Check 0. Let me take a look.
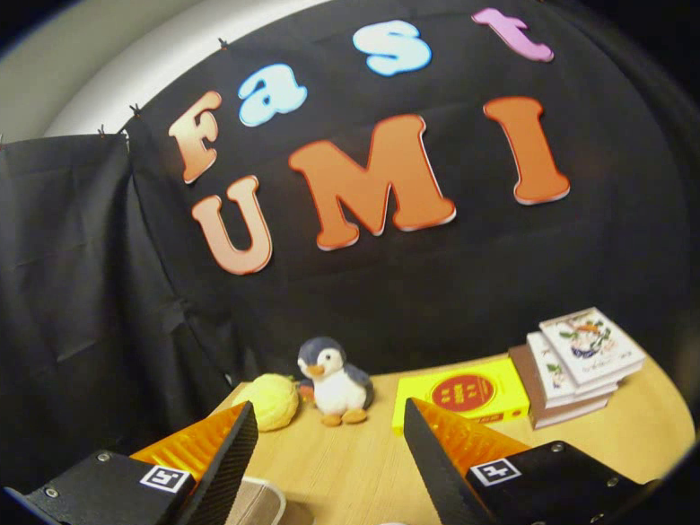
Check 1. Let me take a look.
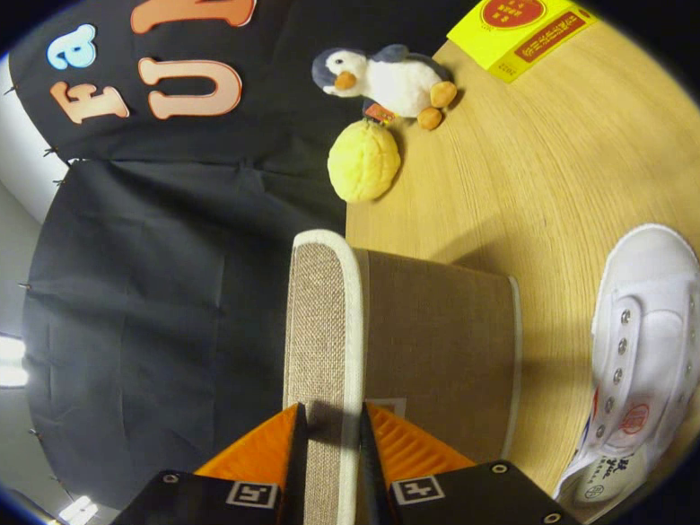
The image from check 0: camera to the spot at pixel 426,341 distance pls 73.6 centimeters from the camera.
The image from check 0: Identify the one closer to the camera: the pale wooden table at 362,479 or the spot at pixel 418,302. The pale wooden table at 362,479 is the nearer one.
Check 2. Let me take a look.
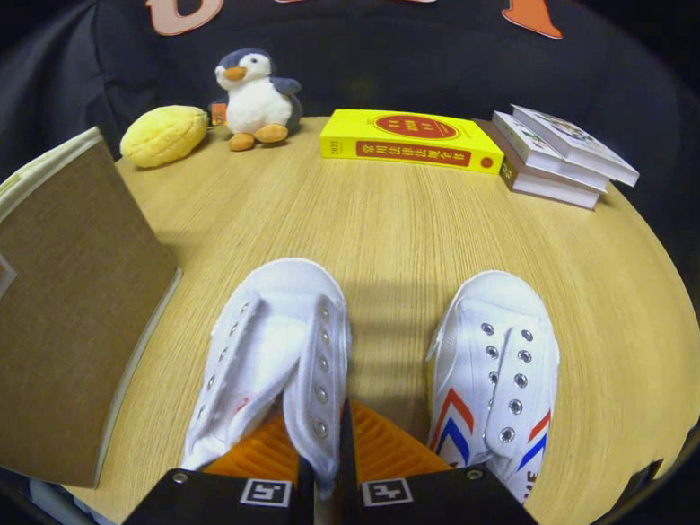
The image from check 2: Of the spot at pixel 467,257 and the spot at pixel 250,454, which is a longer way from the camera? Farther: the spot at pixel 467,257
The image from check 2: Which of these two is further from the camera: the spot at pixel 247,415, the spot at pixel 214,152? The spot at pixel 214,152 is further.
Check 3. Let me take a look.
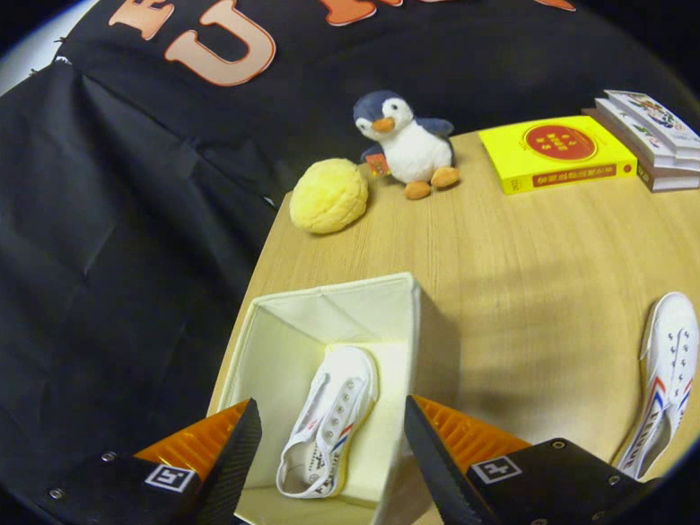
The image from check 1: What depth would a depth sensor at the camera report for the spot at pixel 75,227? The spot at pixel 75,227 sits about 85.0 centimeters away.
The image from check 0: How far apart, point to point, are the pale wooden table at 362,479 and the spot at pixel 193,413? About 84.7 centimeters apart.
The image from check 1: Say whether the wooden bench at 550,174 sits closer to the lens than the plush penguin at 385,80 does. yes
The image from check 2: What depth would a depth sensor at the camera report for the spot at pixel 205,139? 50.0 centimeters, roughly.
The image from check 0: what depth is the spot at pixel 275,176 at About 78.9 centimeters.
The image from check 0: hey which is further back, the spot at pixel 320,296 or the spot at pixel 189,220 The farther one is the spot at pixel 189,220.
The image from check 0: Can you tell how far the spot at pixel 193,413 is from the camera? Its depth is about 87.8 centimeters.
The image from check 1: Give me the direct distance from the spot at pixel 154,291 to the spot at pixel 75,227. Around 57.1 centimeters.
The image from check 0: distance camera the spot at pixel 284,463 Its depth is about 43.8 centimeters.
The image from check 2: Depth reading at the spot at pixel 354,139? Looks like 37.4 centimeters.
